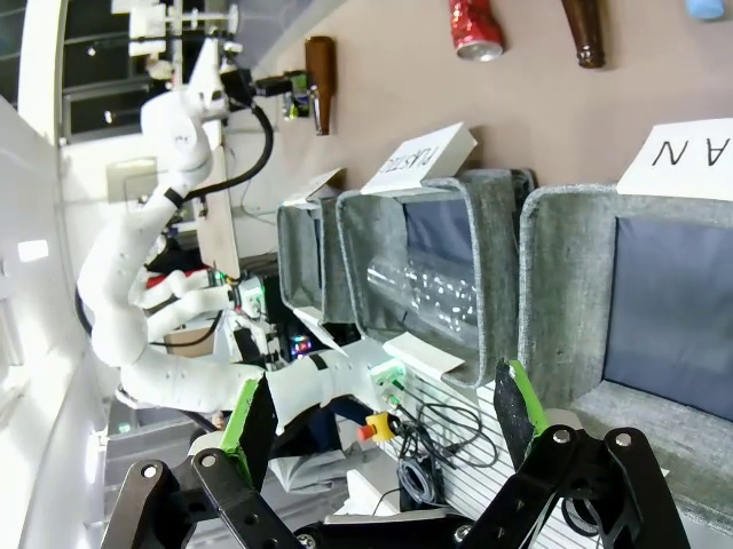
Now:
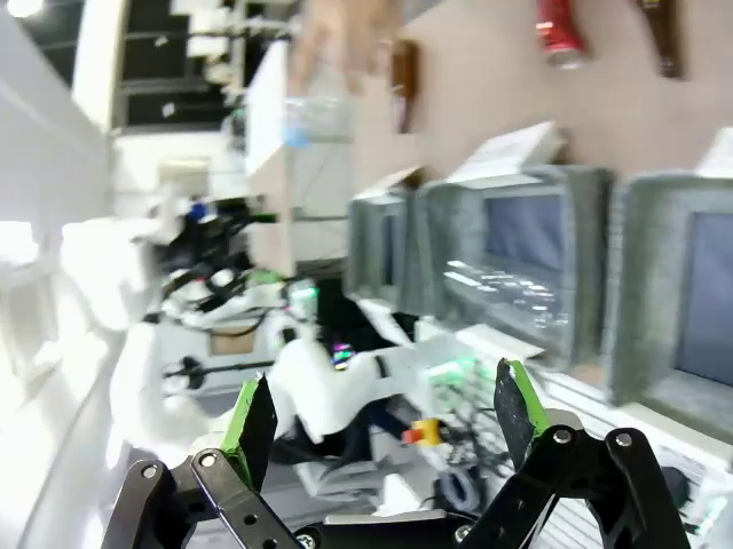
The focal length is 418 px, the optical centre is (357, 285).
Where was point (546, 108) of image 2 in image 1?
[466, 104]
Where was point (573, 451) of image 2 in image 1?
on the gripper
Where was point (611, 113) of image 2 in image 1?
[527, 109]
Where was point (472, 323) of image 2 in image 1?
[398, 331]
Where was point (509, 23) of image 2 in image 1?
[422, 15]
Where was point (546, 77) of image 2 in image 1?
[464, 71]
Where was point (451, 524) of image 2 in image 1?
on the gripper
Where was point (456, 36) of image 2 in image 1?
[372, 30]
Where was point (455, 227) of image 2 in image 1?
[377, 232]
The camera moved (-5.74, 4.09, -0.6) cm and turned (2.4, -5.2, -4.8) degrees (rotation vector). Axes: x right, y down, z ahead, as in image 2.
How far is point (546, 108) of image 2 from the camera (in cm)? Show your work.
Same point in image 1: (466, 104)
Lens distortion: too large to triangulate
Depth: about 48.2 cm
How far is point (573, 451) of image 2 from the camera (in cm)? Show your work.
Same point in image 1: it moves with the camera, so can't triangulate
Depth: about 8.6 cm
